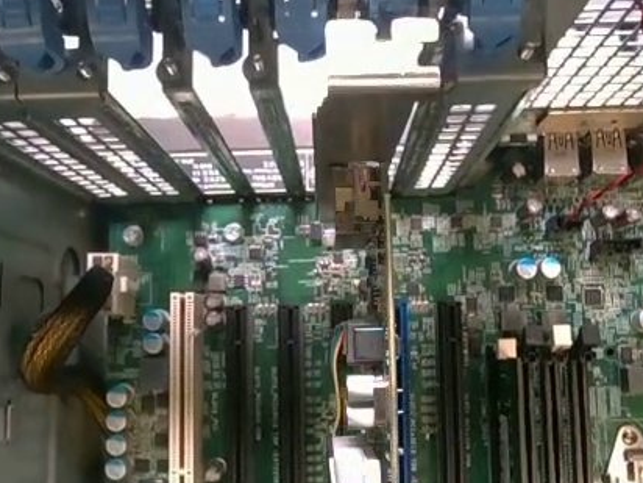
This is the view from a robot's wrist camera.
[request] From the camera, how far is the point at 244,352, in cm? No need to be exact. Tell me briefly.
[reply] Looks like 23 centimetres.
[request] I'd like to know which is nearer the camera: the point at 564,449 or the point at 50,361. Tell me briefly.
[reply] That's the point at 50,361.
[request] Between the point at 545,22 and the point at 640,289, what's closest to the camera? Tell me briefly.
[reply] Going with the point at 545,22.
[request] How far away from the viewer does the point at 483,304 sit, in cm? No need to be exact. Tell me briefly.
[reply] It's roughly 24 centimetres from the lens.
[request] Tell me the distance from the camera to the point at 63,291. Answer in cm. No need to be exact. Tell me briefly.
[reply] Maybe 23 centimetres.
